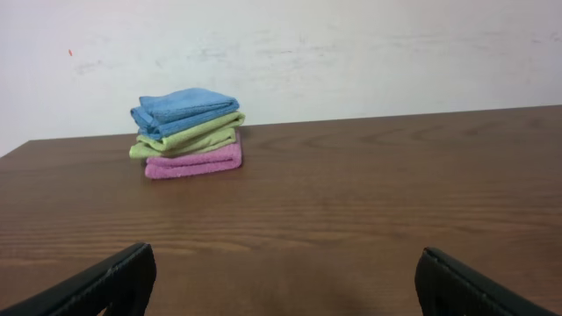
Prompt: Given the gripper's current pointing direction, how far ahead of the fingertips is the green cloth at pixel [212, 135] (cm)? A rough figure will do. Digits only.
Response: 38

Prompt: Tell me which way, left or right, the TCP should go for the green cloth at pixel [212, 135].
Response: left

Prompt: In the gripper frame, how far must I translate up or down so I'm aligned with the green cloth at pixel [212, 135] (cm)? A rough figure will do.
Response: 11 down

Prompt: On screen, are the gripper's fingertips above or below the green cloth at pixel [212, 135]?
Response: below

